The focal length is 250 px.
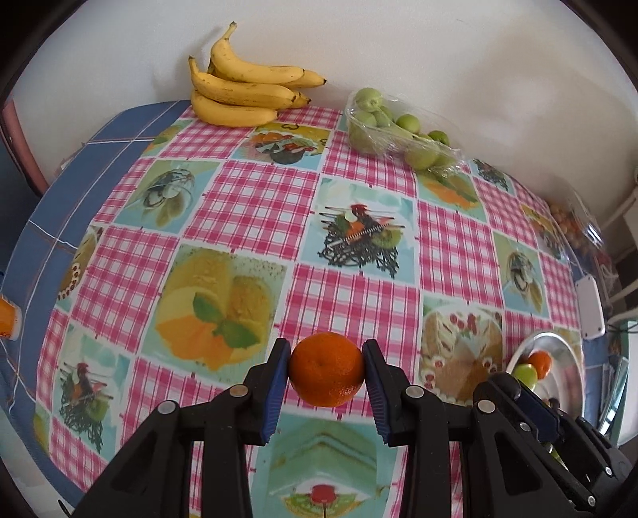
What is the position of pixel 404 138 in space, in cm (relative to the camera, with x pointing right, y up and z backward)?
(10.0, 17.4, -25.3)

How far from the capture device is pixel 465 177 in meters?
0.333

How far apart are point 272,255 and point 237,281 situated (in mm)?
40

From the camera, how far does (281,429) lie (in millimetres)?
162

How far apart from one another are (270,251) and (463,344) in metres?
0.211

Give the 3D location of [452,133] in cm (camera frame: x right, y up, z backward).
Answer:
(22.5, 25.6, -32.7)

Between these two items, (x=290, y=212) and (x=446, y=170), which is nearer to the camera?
(x=290, y=212)

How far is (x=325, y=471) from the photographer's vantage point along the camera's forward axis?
0.150 meters

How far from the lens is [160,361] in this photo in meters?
0.168

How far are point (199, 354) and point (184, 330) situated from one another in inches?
0.98

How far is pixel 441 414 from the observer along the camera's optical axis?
64mm

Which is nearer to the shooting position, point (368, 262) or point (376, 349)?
point (376, 349)

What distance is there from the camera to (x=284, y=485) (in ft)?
0.461

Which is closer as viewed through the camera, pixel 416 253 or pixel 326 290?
pixel 326 290

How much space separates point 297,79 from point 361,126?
15.5cm

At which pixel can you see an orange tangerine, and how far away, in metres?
[326,369], 0.101 metres

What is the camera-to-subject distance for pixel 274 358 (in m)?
0.100

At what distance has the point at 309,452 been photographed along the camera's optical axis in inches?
6.15
